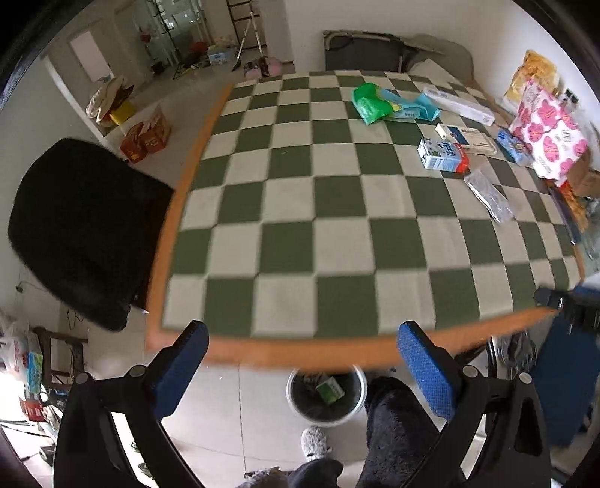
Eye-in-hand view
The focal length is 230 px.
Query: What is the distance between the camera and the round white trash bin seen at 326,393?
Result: Approx. 69.1 cm.
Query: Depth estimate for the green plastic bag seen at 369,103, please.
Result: Approx. 34.1 cm.
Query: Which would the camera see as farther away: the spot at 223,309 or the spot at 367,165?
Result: The spot at 367,165.
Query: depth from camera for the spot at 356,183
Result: Approx. 31.5 cm.
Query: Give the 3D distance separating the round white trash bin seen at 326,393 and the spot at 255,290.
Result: Approx. 62.5 cm.
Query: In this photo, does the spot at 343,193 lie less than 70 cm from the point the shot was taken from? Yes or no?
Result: Yes.
